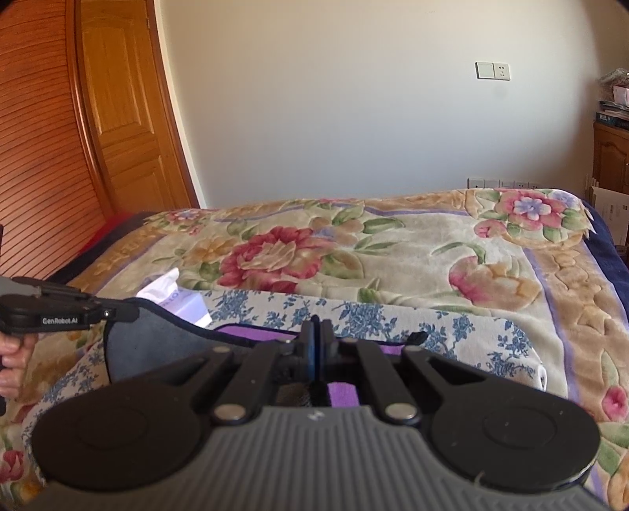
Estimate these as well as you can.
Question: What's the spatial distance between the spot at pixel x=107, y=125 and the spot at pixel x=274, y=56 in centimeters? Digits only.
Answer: 104

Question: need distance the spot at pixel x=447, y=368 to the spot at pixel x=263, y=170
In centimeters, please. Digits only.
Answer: 179

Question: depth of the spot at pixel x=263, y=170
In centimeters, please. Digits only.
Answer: 173

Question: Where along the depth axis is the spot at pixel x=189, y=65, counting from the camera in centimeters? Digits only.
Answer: 148

